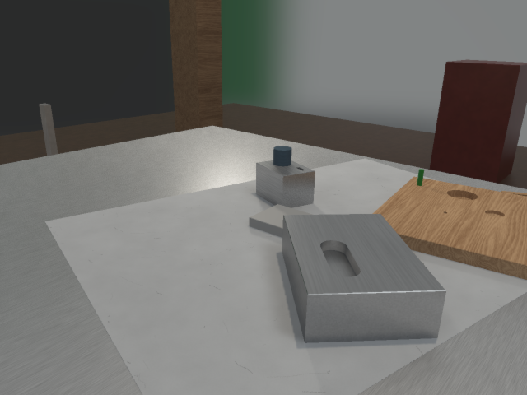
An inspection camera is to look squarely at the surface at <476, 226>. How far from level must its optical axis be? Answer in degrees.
approx. 90°
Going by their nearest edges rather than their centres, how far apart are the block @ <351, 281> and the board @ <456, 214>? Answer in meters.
approx. 0.019 metres
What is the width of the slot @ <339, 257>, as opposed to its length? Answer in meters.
approx. 0.022 metres
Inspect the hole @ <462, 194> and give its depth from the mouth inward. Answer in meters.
approx. 0.009 metres
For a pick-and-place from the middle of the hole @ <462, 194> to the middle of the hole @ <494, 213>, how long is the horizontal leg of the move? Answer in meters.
approx. 0.063 metres
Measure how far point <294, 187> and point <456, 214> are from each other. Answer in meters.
approx. 0.186 metres
